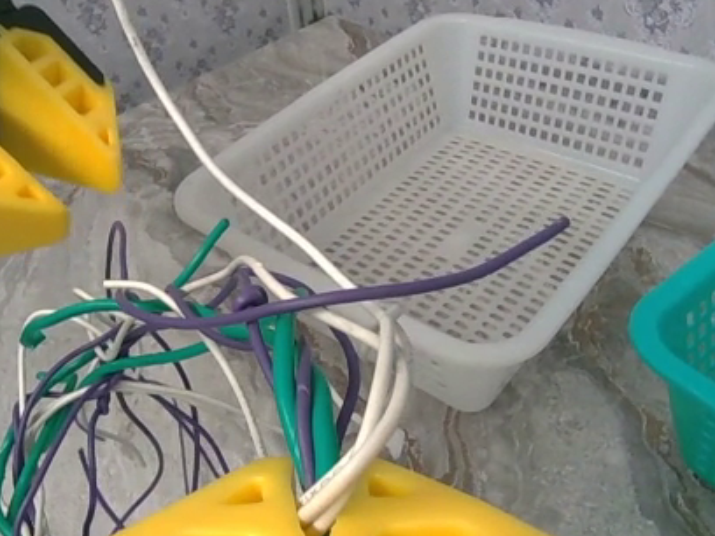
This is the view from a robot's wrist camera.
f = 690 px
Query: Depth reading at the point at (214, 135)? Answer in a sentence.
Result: The point at (214, 135) sits about 706 mm away.
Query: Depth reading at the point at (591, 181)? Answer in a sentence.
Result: The point at (591, 181) sits about 579 mm away.
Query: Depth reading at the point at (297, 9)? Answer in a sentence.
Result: The point at (297, 9) sits about 945 mm away.
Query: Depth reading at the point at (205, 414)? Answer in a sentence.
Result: The point at (205, 414) sits about 446 mm away.
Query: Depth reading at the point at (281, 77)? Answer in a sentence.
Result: The point at (281, 77) sits about 787 mm away.
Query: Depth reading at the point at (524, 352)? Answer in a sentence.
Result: The point at (524, 352) sits about 330 mm away.
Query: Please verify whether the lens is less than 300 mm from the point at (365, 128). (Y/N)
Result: N.
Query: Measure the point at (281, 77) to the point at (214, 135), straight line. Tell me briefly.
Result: roughly 131 mm
